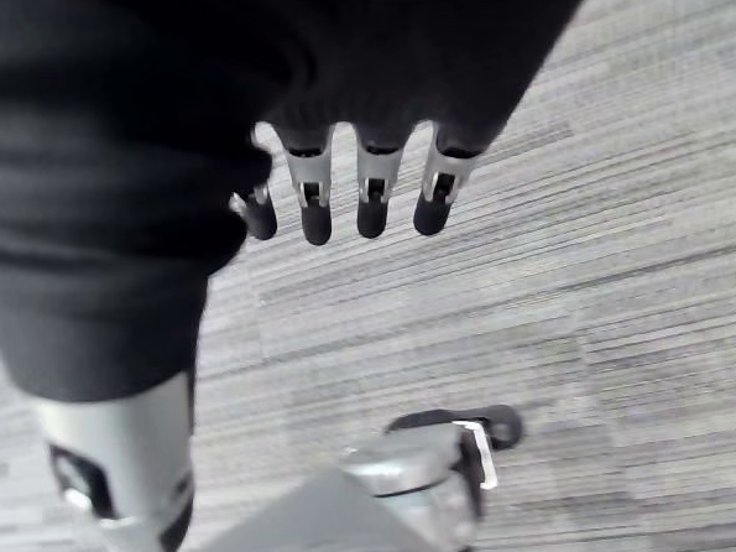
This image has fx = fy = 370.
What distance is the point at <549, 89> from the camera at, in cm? 56.1 cm.
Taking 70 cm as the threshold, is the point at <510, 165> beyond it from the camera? Nope
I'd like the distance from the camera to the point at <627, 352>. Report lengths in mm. It's about 478 mm away.
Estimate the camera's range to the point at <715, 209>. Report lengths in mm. Depth: 477 mm.
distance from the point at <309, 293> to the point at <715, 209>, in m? 0.558 m
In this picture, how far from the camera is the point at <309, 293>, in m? It's about 0.616 m away.
